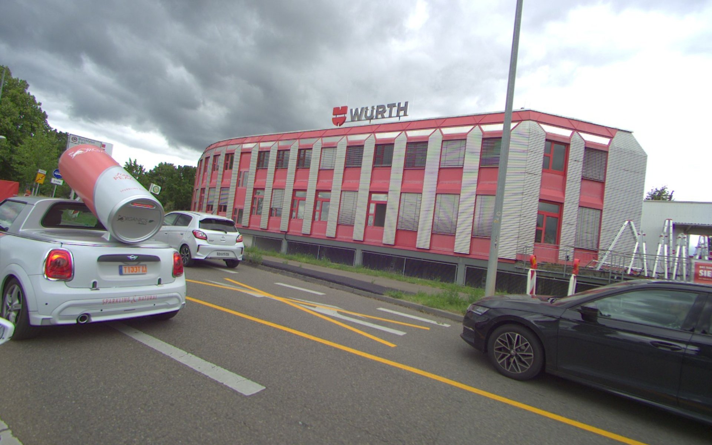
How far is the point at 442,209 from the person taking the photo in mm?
19229

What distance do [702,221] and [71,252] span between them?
38909 millimetres

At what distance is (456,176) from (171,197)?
2340 inches

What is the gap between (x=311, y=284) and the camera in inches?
393

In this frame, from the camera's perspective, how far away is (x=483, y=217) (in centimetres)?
1801

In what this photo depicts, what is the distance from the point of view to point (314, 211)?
24.4 meters

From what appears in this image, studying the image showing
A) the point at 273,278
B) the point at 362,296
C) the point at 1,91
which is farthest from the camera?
the point at 1,91

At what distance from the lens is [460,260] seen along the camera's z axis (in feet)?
61.0

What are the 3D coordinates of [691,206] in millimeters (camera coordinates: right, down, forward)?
(26519, -1960, 29066)

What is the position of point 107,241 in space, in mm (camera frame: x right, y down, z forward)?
(-2757, 92, 4034)

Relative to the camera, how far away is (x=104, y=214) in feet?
12.8

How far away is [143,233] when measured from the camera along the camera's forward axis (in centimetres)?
425

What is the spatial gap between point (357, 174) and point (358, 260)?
5.12m

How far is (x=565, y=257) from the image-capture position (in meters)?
17.3

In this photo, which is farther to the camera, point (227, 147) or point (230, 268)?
point (227, 147)

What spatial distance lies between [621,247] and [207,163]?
3179cm

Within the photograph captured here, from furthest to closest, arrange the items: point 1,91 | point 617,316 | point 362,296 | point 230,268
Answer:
point 1,91, point 230,268, point 362,296, point 617,316

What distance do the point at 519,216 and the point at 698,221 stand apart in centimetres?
2257

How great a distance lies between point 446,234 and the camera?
62.4ft

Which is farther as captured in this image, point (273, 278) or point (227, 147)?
point (227, 147)

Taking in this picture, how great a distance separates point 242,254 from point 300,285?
2143mm

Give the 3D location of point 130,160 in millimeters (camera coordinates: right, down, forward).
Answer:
(-42410, -12909, 68323)

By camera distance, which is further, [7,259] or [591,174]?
[591,174]
